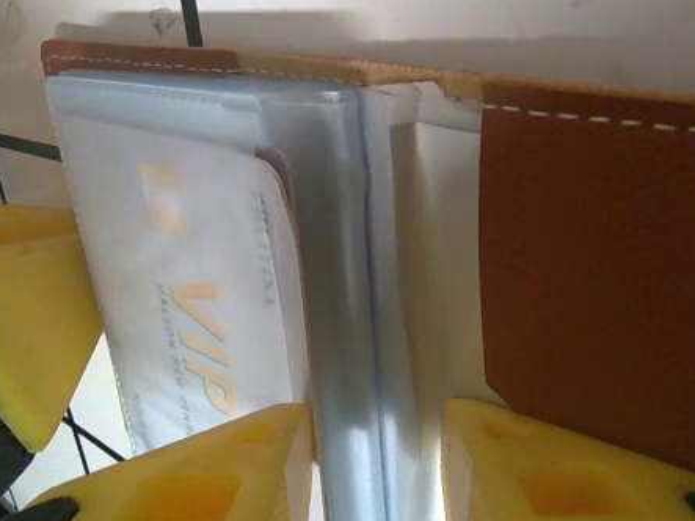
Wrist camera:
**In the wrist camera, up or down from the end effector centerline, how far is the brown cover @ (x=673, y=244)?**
up: 4.1 centimeters

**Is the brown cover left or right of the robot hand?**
right

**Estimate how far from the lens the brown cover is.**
6.2 centimeters

